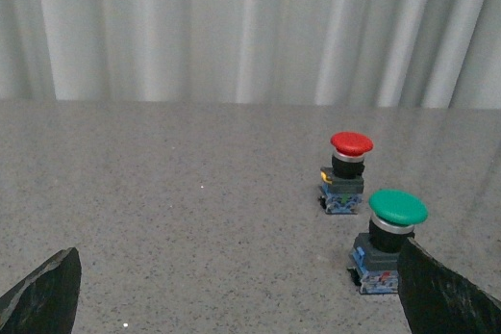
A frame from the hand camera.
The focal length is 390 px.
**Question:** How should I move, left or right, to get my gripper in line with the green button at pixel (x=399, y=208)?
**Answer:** Easy: right.

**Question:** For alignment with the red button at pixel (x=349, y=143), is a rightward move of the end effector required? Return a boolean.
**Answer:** true

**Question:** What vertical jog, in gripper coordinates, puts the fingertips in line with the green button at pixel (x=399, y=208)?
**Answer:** Shift 84 mm down.

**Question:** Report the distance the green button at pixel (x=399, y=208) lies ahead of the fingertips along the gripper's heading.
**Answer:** Roughly 143 mm.

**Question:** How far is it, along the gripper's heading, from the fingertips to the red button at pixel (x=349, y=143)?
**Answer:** I'd say 244 mm.

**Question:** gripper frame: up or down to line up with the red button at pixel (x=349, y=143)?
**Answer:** It's down in the gripper's frame.

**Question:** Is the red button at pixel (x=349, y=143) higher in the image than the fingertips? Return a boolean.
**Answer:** True.

